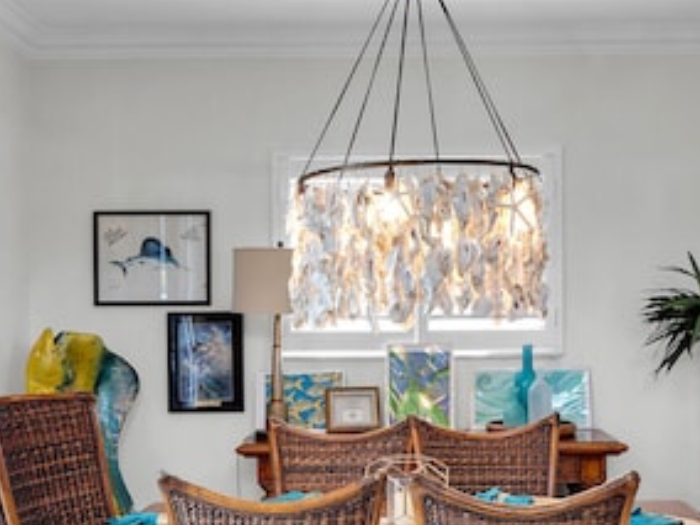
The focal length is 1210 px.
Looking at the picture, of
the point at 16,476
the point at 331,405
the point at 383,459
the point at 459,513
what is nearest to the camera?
the point at 459,513

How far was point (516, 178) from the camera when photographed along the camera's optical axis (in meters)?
3.22

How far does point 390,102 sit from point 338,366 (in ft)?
3.96

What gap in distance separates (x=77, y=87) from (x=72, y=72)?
7 centimetres

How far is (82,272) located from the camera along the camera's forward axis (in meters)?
5.51

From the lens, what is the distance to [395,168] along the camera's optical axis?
3290mm

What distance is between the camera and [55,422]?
3.49 metres

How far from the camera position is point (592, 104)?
5434 millimetres

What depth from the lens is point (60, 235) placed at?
18.1ft

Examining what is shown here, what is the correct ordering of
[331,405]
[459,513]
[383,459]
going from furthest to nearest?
1. [331,405]
2. [383,459]
3. [459,513]

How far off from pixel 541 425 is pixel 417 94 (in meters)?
1.98

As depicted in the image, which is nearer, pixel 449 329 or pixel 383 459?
pixel 383 459

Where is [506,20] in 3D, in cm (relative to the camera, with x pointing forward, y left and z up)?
(521, -67, 103)

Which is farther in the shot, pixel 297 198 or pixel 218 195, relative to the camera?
pixel 218 195

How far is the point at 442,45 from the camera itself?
17.9 feet

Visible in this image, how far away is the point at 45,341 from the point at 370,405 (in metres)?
1.41

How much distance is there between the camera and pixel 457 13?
200 inches

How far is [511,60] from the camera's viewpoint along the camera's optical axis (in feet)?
17.9

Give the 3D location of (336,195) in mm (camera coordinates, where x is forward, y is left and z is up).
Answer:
(3261, 35, 177)

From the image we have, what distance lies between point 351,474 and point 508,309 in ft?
3.21

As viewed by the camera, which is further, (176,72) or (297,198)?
(176,72)

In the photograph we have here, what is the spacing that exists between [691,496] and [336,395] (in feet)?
5.40

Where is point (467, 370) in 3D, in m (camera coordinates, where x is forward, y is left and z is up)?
(5.42, -0.53, -0.49)
